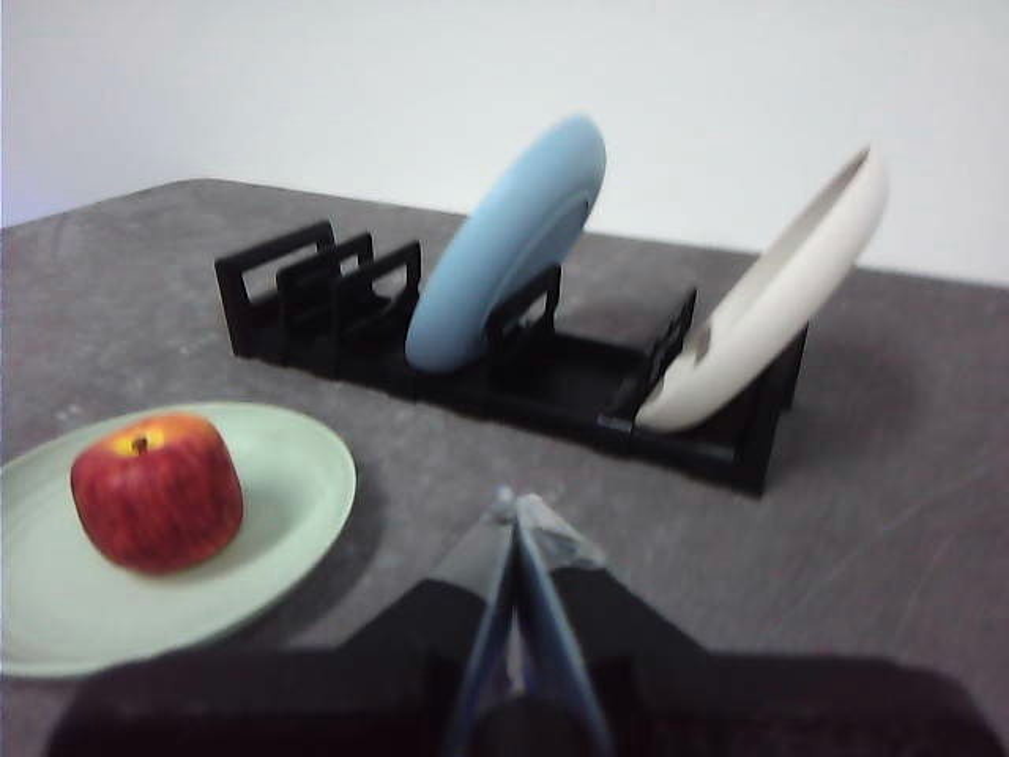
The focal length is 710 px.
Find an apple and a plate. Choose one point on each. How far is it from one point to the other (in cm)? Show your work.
Apple: at (155, 488), depth ~ 31.2 cm
Plate: at (524, 227), depth ~ 38.7 cm
Difference across the image ~ 20.7 cm
Depth difference = 38.7 - 31.2 = 7.5 cm
Total distance = sqrt(difference across the image**2 + depth difference**2) = sqrt(20.7**2 + 7.5**2) = 22.0 cm
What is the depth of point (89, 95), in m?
1.024
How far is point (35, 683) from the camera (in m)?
0.294
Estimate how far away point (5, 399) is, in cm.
49.5
